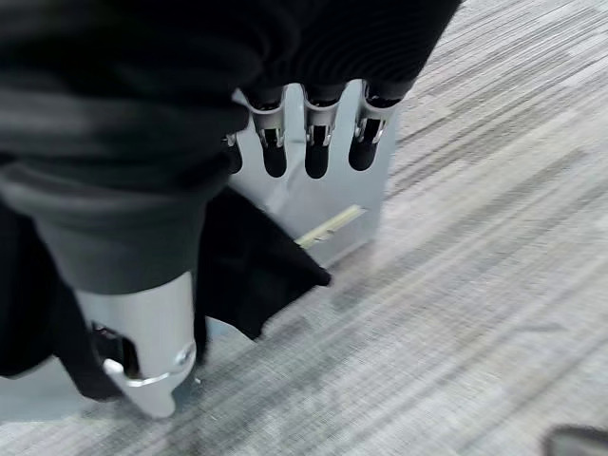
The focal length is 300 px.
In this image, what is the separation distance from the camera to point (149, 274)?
0.229 feet

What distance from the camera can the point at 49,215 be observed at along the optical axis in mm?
54

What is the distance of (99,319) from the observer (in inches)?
3.09

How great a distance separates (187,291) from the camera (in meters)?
0.085

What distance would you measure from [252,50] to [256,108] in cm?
7.5

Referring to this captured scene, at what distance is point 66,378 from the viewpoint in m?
0.229

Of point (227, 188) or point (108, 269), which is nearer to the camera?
point (108, 269)

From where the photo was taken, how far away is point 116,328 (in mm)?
81

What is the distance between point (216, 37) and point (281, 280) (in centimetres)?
25.4

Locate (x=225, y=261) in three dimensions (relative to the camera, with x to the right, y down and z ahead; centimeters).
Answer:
(-5.2, 1.6, 24.7)

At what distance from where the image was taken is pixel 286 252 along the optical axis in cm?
27.4

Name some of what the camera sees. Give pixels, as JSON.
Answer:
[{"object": "dark laundry", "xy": [261, 271]}]

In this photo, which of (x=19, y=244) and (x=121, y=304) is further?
(x=19, y=244)

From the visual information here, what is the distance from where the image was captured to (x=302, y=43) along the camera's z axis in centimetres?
6.9

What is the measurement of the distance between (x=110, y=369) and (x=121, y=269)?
4.4 centimetres

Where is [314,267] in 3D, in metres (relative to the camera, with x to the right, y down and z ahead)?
(0.027, 0.026, 0.314)

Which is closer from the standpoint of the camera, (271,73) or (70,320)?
(271,73)

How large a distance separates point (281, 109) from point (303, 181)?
110 mm
